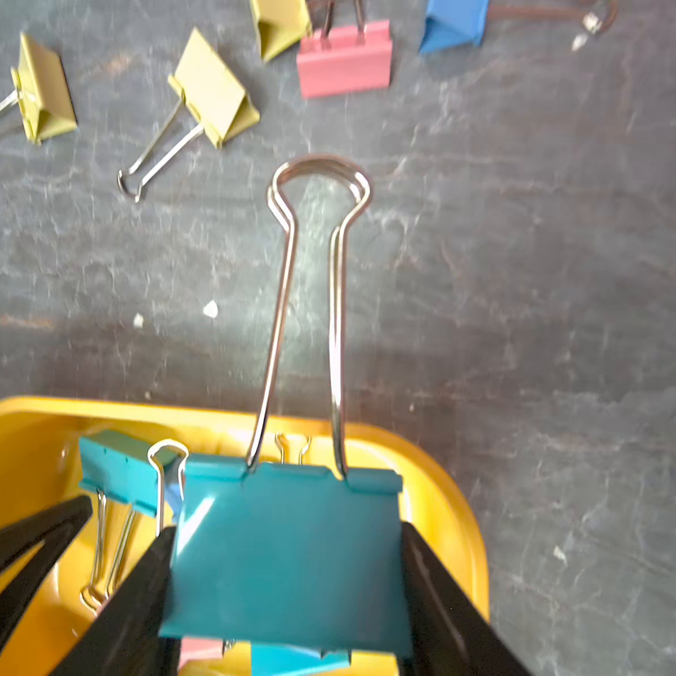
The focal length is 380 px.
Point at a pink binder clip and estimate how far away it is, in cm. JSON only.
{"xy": [344, 59], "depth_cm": 20.7}
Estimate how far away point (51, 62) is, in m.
0.256
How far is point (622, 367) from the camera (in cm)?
19.0
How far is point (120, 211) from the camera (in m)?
0.248
